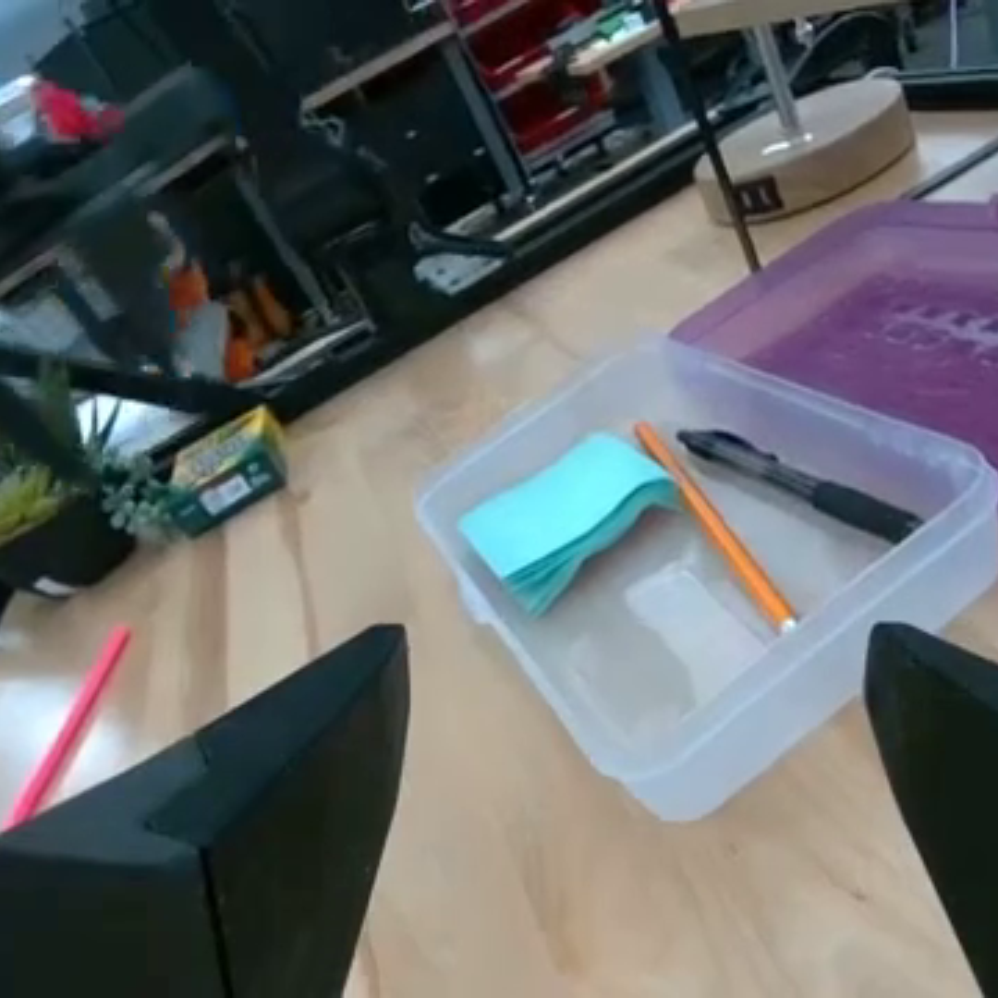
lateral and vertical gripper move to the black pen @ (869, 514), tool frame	9cm right, then 5cm down
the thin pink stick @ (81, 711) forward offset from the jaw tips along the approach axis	28cm
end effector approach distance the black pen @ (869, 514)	17cm
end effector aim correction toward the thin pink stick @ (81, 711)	24cm left, then 20cm down
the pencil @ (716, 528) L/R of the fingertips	right
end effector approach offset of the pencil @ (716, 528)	19cm
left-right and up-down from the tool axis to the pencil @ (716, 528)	5cm right, then 6cm down
